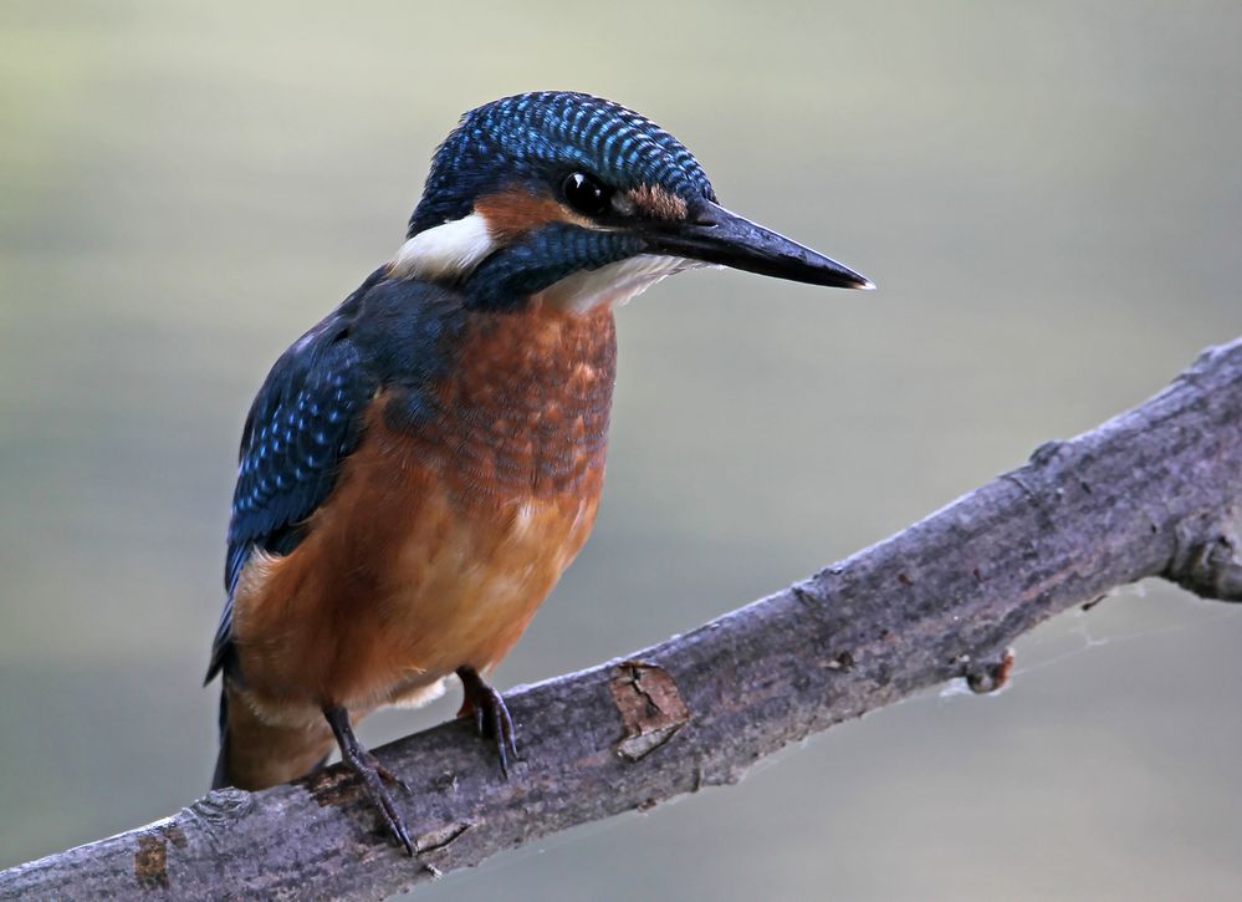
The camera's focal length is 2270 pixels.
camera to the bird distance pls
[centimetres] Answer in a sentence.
The camera sees the bird at a depth of 34.0 centimeters.

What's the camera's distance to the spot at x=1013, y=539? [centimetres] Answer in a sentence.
From the viewpoint of this photo, the spot at x=1013, y=539 is 36.6 centimeters away.

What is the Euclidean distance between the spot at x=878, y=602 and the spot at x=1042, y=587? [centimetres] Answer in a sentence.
The actual distance between the spot at x=878, y=602 and the spot at x=1042, y=587 is close to 2.7 centimeters.

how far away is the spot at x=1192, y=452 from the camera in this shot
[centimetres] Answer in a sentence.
Looking through the camera, the spot at x=1192, y=452 is about 37.6 centimeters away.

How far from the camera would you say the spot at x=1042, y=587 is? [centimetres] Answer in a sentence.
Relative to the camera, the spot at x=1042, y=587 sits at a depth of 36.5 centimeters.

